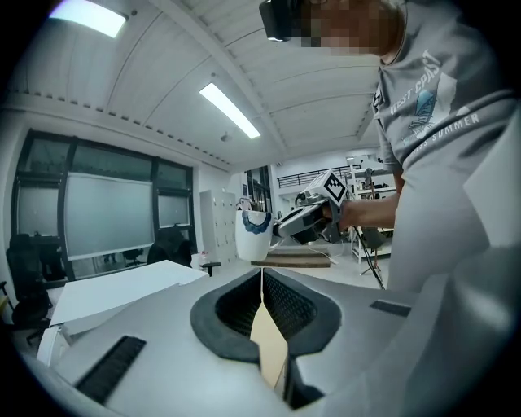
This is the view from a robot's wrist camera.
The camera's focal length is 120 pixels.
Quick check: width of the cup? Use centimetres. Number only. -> 6.6
